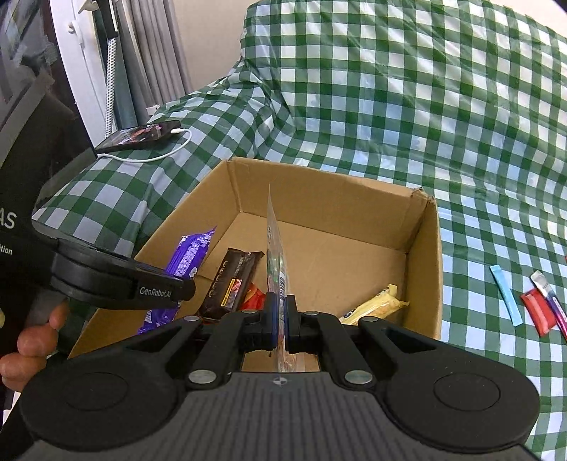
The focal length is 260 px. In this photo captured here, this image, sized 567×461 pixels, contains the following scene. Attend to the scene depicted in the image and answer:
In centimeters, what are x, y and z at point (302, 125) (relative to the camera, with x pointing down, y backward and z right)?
(-26.2, -57.9, 5.1)

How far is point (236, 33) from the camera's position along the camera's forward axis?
0.670 metres

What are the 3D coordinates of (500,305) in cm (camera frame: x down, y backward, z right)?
(10.1, -28.7, 32.8)

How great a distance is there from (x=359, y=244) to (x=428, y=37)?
1.463ft

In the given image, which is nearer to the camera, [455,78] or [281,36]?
[455,78]

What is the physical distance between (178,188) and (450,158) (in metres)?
0.529

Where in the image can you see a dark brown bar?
(230, 279)

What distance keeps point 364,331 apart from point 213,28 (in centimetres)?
98.9

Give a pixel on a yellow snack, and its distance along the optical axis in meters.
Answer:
(376, 305), 0.260 meters

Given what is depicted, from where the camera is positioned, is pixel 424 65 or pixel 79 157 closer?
pixel 424 65

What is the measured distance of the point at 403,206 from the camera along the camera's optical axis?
0.296 m

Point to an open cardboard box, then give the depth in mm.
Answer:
(424,254), 261 mm

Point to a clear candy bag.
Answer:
(275,248)

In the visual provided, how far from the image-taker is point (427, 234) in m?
0.266

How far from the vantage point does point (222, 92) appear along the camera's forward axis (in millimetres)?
481

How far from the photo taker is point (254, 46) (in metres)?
0.492

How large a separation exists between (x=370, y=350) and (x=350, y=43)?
577 mm

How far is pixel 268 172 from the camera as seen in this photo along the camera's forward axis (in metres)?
0.348

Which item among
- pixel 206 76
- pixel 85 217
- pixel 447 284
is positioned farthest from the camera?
pixel 206 76

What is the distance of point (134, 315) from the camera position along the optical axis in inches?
9.65

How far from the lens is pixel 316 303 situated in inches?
12.22
